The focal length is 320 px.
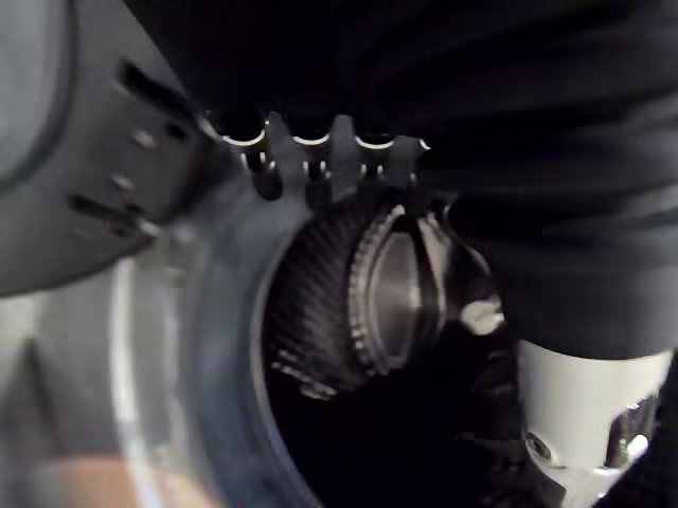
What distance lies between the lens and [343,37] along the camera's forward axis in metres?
0.061

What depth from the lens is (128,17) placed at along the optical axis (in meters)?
0.125

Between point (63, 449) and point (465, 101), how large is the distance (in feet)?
0.812

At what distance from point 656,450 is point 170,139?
0.919ft

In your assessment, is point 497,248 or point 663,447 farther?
point 663,447

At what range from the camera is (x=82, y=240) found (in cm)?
15.7

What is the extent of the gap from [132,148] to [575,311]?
16.9 cm

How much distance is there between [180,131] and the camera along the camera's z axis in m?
0.143

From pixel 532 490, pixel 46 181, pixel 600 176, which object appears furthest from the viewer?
pixel 46 181

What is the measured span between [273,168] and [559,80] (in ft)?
0.370

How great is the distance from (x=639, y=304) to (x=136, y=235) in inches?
7.75

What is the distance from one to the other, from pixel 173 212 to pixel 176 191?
0.014 meters

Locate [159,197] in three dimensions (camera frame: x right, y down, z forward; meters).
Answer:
(-0.093, -0.034, 0.159)

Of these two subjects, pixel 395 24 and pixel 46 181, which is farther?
pixel 46 181

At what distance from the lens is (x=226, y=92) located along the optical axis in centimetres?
9.0

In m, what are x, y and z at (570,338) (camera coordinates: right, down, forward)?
(0.051, 0.017, 0.074)

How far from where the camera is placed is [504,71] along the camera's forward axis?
0.176ft

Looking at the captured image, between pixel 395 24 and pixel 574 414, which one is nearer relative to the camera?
pixel 395 24

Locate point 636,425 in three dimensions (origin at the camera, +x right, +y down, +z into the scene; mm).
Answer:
(73, 40, 81)

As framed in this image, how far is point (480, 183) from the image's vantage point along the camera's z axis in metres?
0.065

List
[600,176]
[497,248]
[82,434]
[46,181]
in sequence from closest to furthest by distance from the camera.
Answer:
[600,176] → [497,248] → [46,181] → [82,434]

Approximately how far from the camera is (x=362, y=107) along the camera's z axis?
84 mm

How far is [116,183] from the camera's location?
0.147 m
